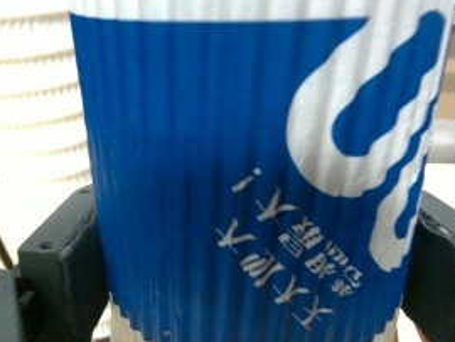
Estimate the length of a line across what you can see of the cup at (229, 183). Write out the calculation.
Physical span ≈ 5.3 cm
Endpoints: (95, 183), (422, 183)
Span in the image = 422 − 95 = 327 px
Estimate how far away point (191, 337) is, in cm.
6.1
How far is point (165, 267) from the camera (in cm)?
5.7
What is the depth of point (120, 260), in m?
0.063
